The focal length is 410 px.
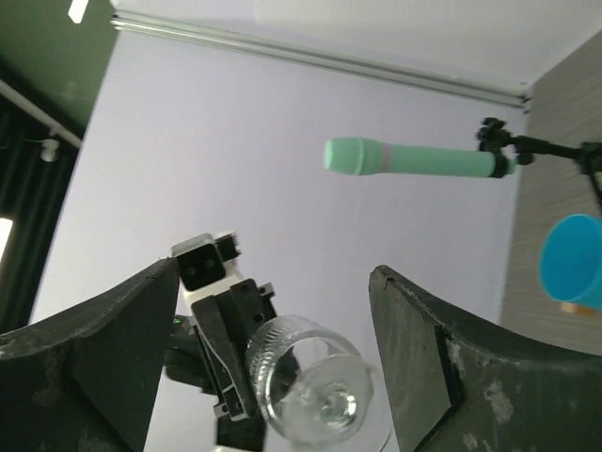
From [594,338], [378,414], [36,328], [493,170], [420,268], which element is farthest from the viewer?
[420,268]

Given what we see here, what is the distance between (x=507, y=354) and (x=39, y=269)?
2798 mm

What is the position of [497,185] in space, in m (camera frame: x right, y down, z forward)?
(0.429, -0.090, 0.912)

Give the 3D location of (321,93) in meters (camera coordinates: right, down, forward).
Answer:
(0.044, -0.297, 0.919)

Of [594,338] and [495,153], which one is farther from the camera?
[594,338]

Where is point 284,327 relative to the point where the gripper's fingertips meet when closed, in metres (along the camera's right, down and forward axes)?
(0.000, 0.050, 0.121)

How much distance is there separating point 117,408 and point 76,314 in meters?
0.024

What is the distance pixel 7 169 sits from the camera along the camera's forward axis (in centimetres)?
201.3

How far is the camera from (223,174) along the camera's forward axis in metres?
0.877

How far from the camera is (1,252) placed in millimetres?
2038

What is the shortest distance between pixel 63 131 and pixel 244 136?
1844 mm

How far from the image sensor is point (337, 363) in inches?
8.41

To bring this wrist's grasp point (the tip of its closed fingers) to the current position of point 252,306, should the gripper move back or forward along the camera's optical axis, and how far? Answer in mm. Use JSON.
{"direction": "forward", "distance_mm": 187}

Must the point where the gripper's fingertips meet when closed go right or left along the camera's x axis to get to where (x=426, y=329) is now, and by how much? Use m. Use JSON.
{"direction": "right", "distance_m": 0.040}

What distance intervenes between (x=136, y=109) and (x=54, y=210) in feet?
6.271

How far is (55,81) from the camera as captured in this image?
1999mm

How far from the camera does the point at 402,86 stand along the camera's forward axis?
934 millimetres

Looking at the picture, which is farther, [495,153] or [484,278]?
[484,278]

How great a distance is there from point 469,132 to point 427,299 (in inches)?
36.12

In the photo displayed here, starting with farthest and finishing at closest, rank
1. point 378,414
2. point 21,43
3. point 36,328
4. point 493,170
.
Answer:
point 21,43
point 378,414
point 493,170
point 36,328

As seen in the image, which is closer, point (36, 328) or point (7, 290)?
point (36, 328)

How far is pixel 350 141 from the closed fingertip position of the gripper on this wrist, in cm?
34.3

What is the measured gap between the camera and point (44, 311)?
2.657 ft

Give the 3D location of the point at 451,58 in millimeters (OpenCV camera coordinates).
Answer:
(307, -343, 848)

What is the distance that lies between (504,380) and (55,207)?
281.3cm

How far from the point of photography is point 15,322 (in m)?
2.211

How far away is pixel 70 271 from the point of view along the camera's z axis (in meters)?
0.825
